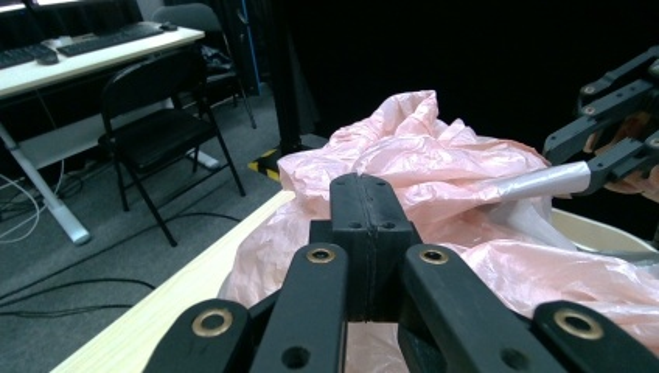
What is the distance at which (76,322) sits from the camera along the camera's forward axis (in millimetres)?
1244

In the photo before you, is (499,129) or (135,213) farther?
(135,213)

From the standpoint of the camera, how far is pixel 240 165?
6.630 feet

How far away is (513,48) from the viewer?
3.427ft

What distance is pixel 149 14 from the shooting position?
2.06m

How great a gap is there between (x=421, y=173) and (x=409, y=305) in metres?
0.08

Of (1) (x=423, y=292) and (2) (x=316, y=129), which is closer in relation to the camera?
(1) (x=423, y=292)

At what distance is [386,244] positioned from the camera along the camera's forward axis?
0.277ft

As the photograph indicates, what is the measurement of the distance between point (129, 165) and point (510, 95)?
1.45 m

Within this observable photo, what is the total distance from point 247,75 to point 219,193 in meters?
1.10

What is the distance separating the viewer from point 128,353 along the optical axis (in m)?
0.48

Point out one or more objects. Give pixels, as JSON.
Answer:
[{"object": "bag", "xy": [434, 156]}]

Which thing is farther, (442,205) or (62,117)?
(62,117)

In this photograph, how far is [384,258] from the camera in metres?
0.09

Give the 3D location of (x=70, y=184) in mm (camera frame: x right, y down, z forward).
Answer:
(-1506, -14, 1947)

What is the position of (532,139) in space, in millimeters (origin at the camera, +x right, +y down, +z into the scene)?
(707, -166, 1167)

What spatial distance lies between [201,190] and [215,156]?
0.31 m

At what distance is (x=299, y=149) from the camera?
1944mm
